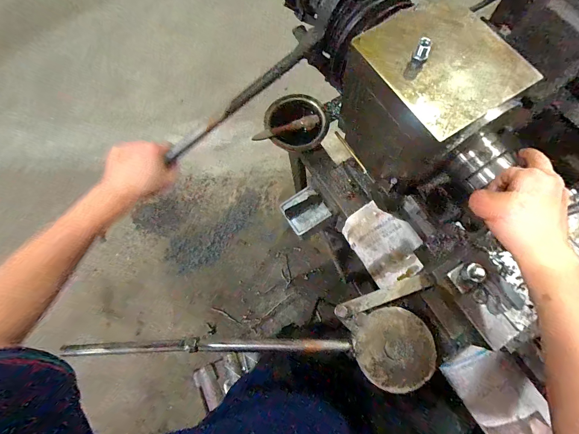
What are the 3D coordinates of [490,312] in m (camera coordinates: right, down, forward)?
(0.250, 0.119, 0.351)

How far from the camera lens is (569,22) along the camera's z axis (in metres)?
0.404

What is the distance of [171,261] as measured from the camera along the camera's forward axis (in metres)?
1.353

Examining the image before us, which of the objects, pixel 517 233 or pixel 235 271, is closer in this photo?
pixel 517 233

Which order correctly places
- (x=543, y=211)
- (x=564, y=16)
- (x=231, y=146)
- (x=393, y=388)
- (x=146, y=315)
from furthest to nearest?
(x=231, y=146)
(x=146, y=315)
(x=564, y=16)
(x=393, y=388)
(x=543, y=211)

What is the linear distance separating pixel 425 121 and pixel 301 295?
1.054 metres

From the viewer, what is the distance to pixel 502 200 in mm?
289

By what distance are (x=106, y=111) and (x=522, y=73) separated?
463mm

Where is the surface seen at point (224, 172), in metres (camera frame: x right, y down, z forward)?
(-0.323, -0.226, 1.473)

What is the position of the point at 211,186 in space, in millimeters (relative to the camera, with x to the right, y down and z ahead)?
(-387, -154, 1469)

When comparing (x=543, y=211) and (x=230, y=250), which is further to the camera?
(x=230, y=250)

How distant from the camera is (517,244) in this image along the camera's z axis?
0.274 metres

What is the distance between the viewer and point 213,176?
1478mm

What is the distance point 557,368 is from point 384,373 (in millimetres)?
177

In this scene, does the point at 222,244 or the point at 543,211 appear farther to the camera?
the point at 222,244

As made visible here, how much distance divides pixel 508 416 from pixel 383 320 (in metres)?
0.308

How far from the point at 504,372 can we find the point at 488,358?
0.028 meters

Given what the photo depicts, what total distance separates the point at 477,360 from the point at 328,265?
79.9 centimetres

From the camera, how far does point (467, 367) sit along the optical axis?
48.9cm

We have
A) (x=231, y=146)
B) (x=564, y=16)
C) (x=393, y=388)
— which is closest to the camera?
(x=393, y=388)

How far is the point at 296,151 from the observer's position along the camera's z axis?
2.070 ft

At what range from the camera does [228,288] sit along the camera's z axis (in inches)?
52.27

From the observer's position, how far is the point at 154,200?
1.367 m
